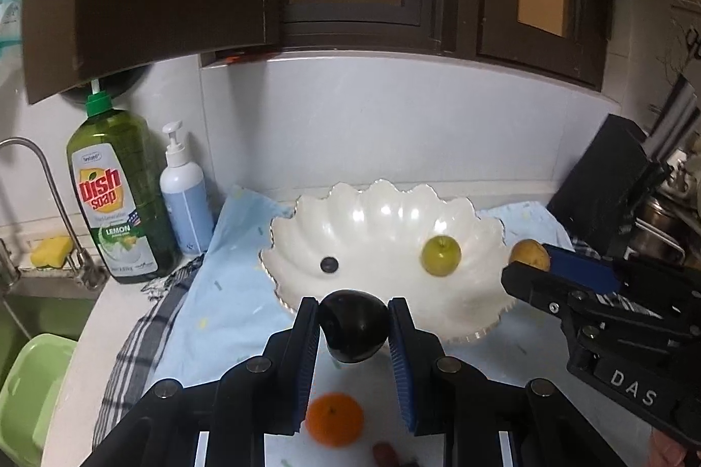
1. What does the green fruit at [442, 251] measure across, in inches? Round it.
2 inches.
2. From the camera's point of view, is the green fruit at [442, 251] or the scalloped white bowl farther away?
The scalloped white bowl.
3. What depth does the camera see the green dish soap bottle at, in inches? Round it.
11 inches.
